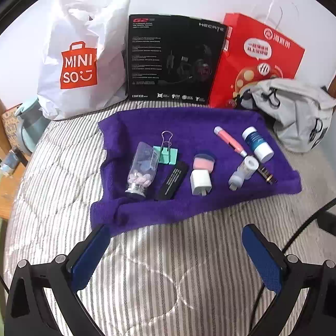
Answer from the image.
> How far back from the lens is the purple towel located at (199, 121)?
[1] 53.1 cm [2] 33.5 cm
[2]
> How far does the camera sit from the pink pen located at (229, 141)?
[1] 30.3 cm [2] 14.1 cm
[1]
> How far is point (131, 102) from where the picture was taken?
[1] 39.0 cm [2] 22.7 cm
[1]
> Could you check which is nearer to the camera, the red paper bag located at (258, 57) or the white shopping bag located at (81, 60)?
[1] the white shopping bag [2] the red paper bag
[1]
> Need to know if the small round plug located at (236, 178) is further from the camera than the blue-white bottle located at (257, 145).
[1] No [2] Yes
[1]
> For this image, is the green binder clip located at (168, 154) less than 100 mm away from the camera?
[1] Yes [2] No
[2]
